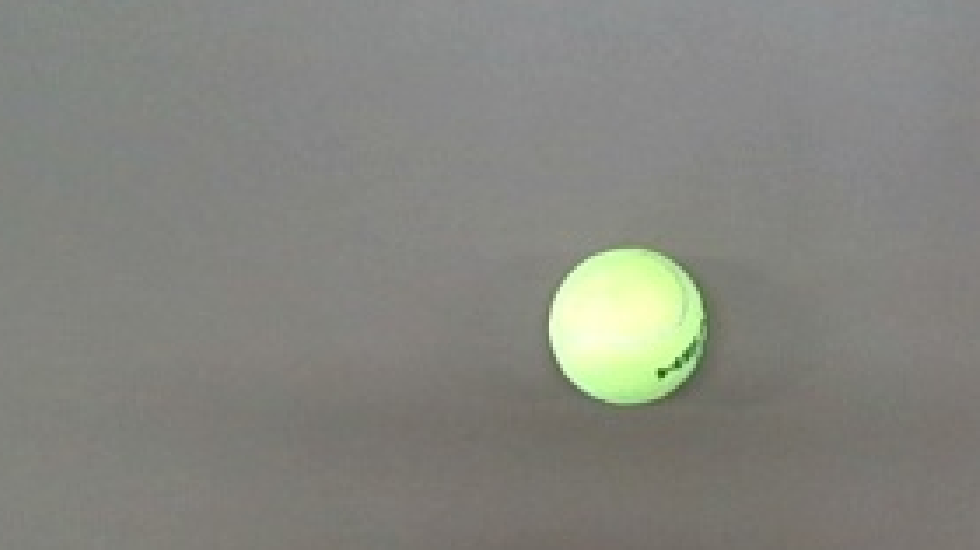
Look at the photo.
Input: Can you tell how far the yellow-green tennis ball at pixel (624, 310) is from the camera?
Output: I'd say 21.6in.
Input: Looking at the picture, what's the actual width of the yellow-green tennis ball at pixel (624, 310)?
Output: About 2.5in, judging by the image.
